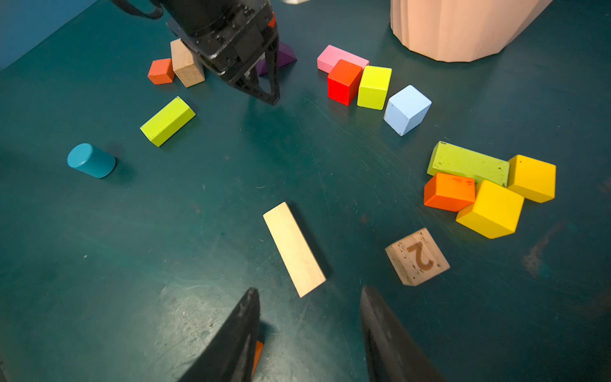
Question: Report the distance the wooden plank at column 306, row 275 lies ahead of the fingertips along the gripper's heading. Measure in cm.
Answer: 6.5

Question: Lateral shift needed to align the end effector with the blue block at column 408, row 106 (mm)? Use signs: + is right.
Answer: 102

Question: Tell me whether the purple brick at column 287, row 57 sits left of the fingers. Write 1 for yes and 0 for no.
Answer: 1

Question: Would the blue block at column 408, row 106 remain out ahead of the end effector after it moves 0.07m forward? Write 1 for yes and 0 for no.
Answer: 1

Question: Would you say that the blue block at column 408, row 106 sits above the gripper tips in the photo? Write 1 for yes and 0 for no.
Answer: 1

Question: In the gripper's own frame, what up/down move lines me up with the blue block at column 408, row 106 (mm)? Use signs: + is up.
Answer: 53

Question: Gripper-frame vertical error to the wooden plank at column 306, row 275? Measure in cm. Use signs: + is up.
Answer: -5.9

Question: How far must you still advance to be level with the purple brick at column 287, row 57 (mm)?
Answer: 271

